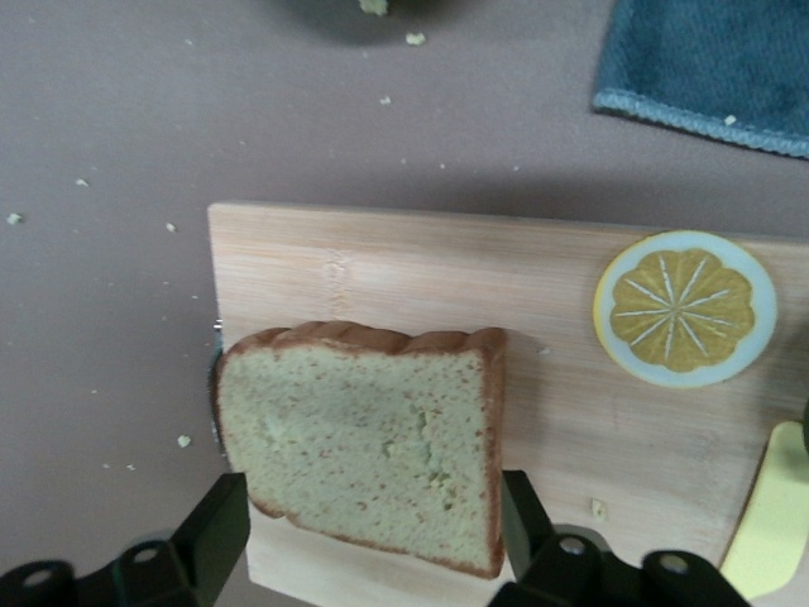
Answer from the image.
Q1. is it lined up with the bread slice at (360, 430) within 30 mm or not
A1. yes

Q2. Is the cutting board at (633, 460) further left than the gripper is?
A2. no

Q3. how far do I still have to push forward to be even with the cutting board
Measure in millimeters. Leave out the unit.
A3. 33

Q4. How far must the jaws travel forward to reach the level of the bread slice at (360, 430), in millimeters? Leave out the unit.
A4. 58

